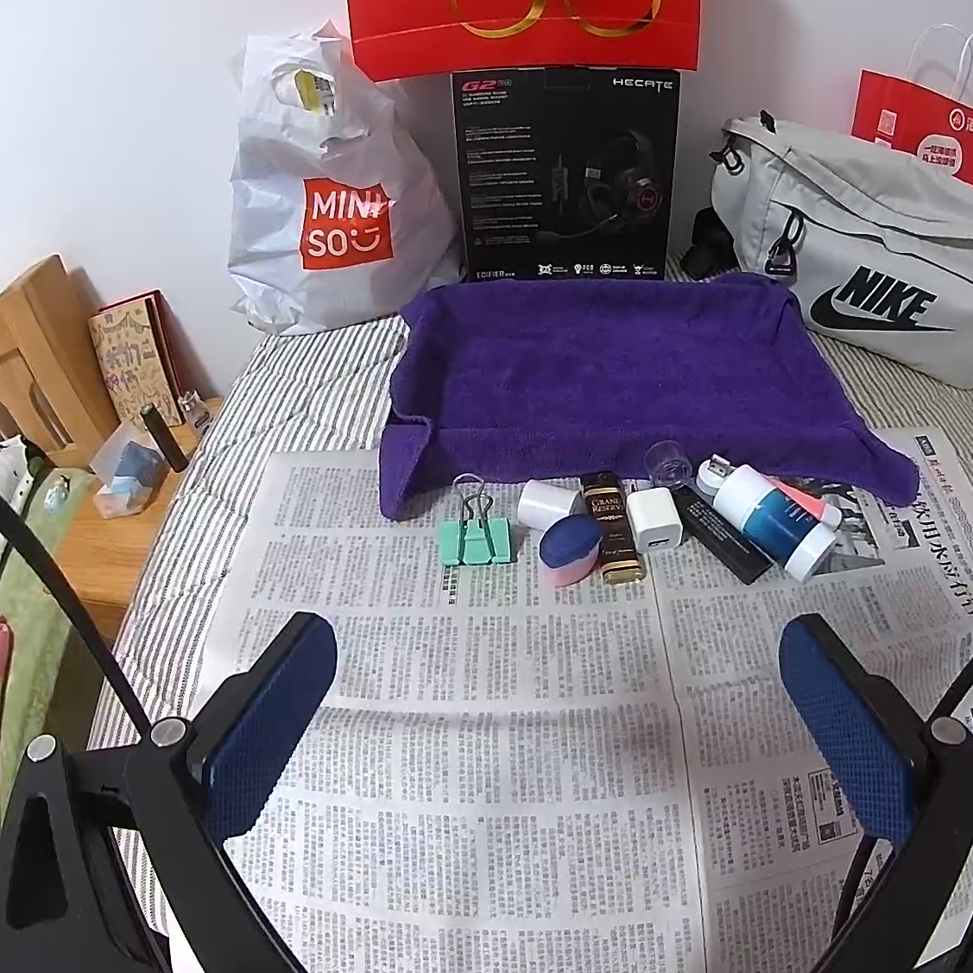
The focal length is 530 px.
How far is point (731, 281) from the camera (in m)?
0.478
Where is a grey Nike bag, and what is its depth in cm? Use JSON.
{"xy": [901, 262], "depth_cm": 38.2}
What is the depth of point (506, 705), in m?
0.241
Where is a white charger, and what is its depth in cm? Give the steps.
Pixel: (652, 511)
Edges: (647, 490), (662, 549)
Size in pixels = sqrt((662 - 647)^2 + (549 - 490)^2) = 61 px
Actual size: about 3.6 cm
Distance = focal length * actual size / size in pixels = 530 * 3.6 / 61 = 31.3 cm
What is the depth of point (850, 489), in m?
0.336
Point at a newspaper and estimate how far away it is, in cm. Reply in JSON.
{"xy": [532, 784], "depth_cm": 21.3}
